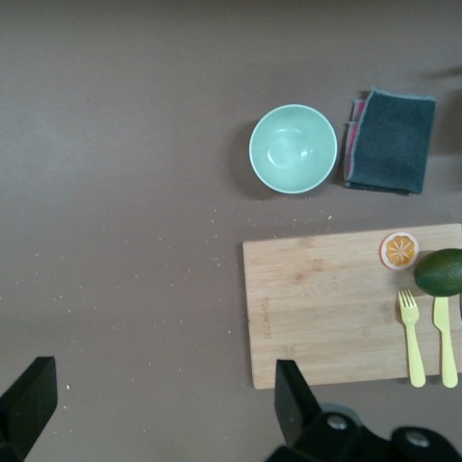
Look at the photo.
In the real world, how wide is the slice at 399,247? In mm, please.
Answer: 57 millimetres
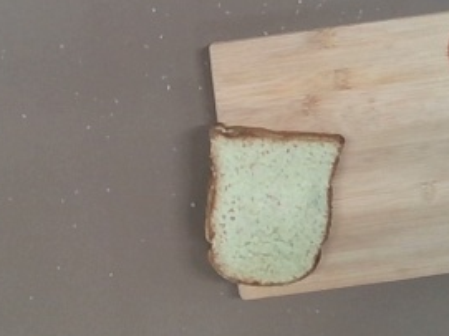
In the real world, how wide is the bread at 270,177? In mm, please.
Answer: 108 millimetres
